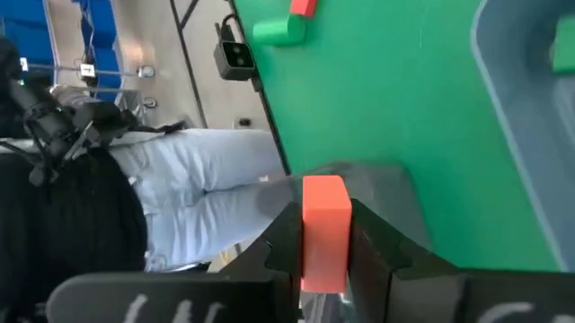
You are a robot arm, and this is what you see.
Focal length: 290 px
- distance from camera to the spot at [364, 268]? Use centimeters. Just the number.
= 7.3
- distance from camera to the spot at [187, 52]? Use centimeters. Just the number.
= 221.7
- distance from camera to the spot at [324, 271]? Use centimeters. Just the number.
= 9.4
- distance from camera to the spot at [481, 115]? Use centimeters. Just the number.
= 21.8
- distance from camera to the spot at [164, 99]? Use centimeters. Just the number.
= 261.5
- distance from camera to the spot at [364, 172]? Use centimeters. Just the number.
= 22.3
